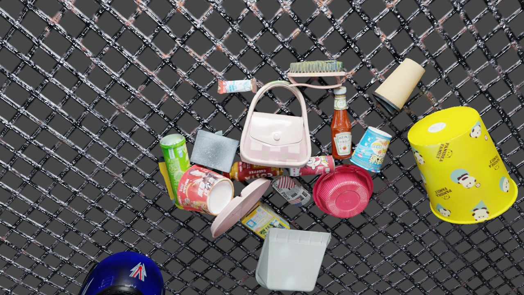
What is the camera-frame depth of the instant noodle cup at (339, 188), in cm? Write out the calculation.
Edges: (312, 191), (372, 191)
Actual size across the line of sight ≈ 18.7 cm
Apparent size = 372 - 312 = 60 px
Focal length ≈ 380 px
Depth = focal length * actual size / apparent size = 380 * 18.7 / 60 = 118.4 cm
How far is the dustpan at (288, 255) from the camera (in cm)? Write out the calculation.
Edges: (257, 281), (330, 234)
Actual size across the line of sight ≈ 29.8 cm
Apparent size = sqrt((330 - 257)^2 + (281 - 234)^2) = 87 px
Depth = focal length * actual size / apparent size = 380 * 29.8 / 87 = 130.2 cm
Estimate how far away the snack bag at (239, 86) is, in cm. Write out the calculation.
Edges: (217, 86), (256, 85)
Actual size across the line of sight ≈ 10.4 cm
Apparent size = sqrt((256 - 217)^2 + (86 - 85)^2) = 39 px
Depth = focal length * actual size / apparent size = 380 * 10.4 / 39 = 101.3 cm
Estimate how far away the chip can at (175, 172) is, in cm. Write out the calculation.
Edges: (164, 136), (182, 208)
Actual size across the line of sight ≈ 21.4 cm
Apparent size = sqrt((182 - 164)^2 + (208 - 136)^2) = 74 px
Depth = focal length * actual size / apparent size = 380 * 21.4 / 74 = 109.9 cm
